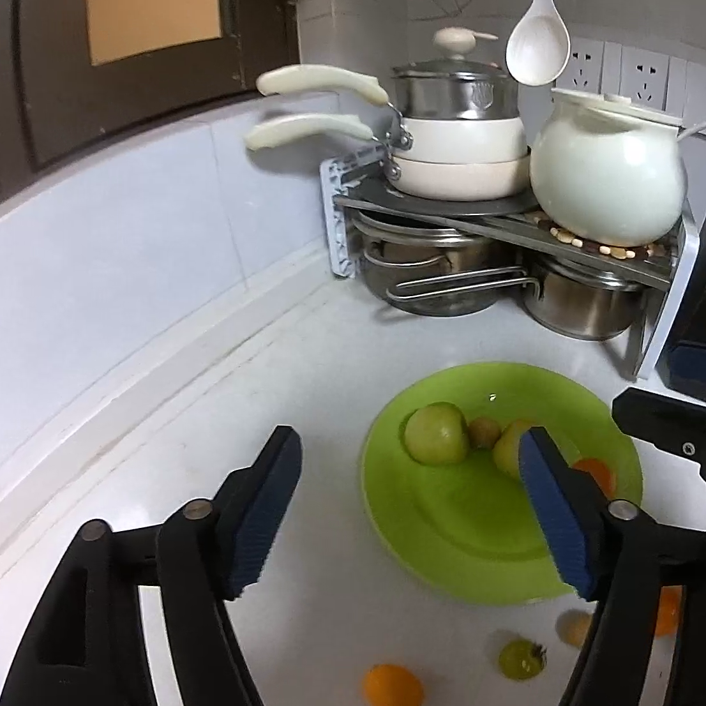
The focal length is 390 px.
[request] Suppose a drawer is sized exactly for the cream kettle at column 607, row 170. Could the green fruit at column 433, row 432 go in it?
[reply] yes
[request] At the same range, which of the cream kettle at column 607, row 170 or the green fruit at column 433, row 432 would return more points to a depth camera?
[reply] the cream kettle
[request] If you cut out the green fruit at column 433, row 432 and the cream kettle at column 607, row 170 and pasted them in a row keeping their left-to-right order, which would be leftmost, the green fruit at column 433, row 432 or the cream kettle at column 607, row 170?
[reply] the green fruit
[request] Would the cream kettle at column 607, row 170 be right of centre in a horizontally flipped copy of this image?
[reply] no
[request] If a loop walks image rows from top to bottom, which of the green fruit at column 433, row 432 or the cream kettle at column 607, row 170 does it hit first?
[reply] the cream kettle
